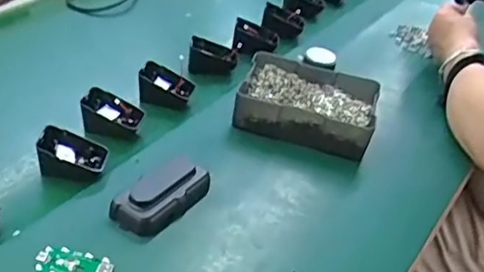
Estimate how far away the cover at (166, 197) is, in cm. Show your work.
Edge pixels: (120, 228), (200, 167)
Real size ≈ 9.8 cm
Size in the image = √((200 − 120)² + (228 − 167)²) = 101 px
Focal length ≈ 550 px
Depth = focal length × real size / size in the image = 550 × 9.8 / 101 = 53.4 cm
